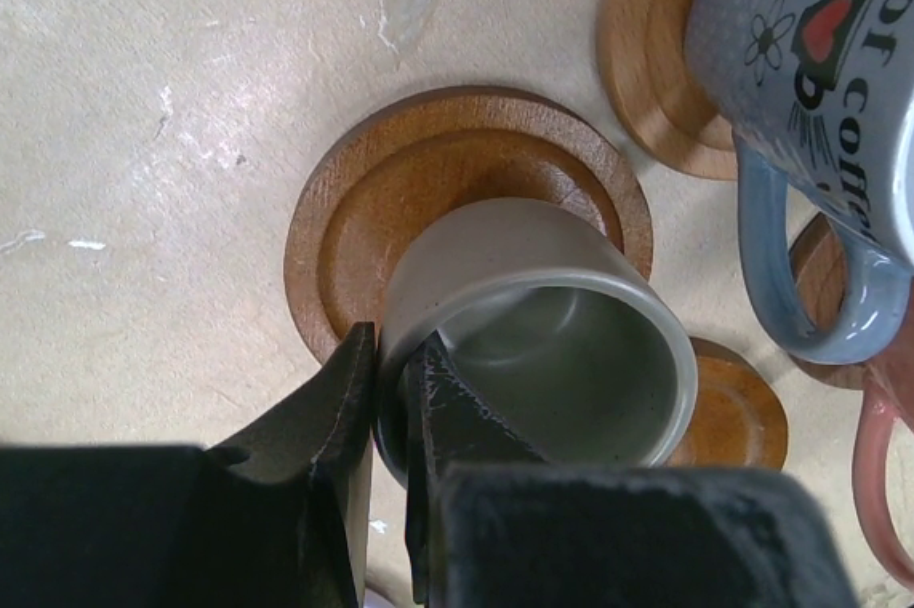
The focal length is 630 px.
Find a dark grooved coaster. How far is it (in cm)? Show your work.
Pixel: (373, 192)
Edge pixels: (285, 250), (625, 160)
Size in pixels = √((625 − 285)² + (250 − 160)²) = 352 px
True size ≈ 9.8 cm
Distance = focal length × true size ÷ size in pixels = 630 × 9.8 ÷ 352 = 17.5 cm
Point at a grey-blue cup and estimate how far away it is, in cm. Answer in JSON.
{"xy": [823, 32], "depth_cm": 9.7}
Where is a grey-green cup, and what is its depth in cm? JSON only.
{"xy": [551, 320], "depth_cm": 17.1}
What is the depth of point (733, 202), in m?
0.194
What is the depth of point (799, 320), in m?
0.138
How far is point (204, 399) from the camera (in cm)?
20.9
